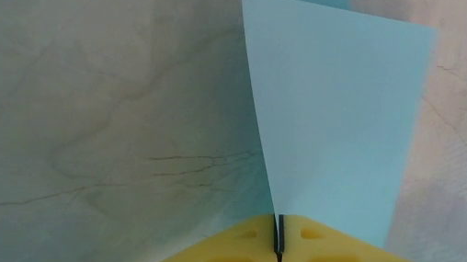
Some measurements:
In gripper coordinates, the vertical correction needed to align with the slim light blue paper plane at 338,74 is 27 millimetres up.
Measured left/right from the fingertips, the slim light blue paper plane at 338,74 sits 20 millimetres right.
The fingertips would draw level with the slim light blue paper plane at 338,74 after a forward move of 43 millimetres.
